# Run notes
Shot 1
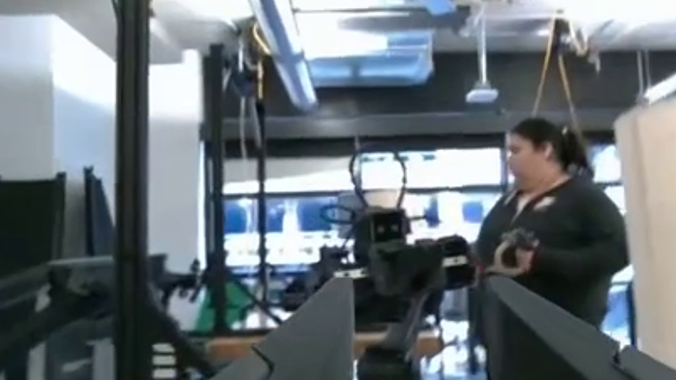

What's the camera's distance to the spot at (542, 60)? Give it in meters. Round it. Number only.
4.8
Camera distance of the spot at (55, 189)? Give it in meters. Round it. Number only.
3.6
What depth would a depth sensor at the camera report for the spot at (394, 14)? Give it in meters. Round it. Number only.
4.1
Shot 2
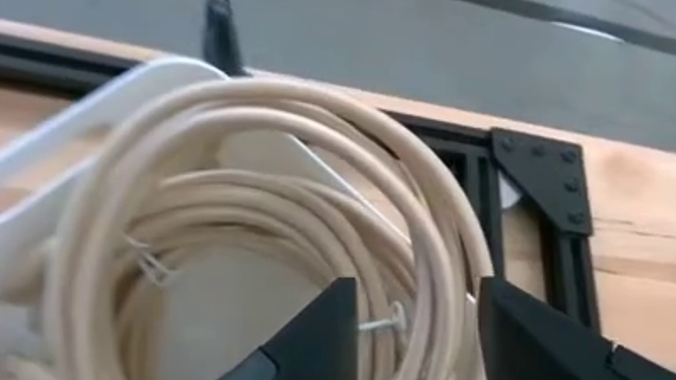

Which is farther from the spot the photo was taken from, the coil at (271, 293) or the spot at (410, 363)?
coil at (271, 293)
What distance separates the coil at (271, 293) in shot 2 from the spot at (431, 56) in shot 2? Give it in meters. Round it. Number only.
1.3
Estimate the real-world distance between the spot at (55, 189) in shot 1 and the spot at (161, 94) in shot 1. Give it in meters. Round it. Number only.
1.2
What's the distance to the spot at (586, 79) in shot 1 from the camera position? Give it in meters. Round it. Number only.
4.7
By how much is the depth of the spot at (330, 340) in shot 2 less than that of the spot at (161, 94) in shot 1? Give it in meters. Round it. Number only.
4.3
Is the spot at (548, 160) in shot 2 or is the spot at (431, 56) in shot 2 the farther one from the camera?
spot at (431, 56) in shot 2
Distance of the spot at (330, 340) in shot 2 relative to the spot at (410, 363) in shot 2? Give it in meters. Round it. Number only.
0.1
